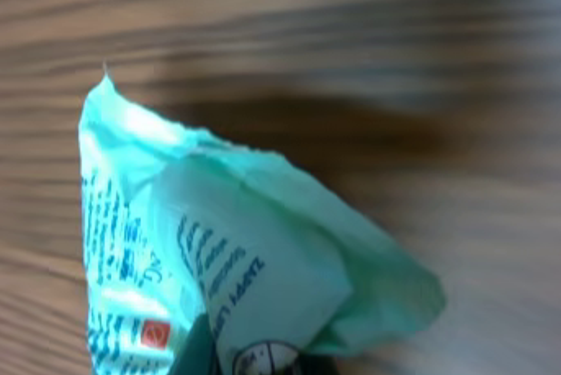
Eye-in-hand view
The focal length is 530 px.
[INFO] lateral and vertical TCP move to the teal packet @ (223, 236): Left by 0.5 centimeters, then up by 2.1 centimeters
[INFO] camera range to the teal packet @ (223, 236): 8.9 centimeters
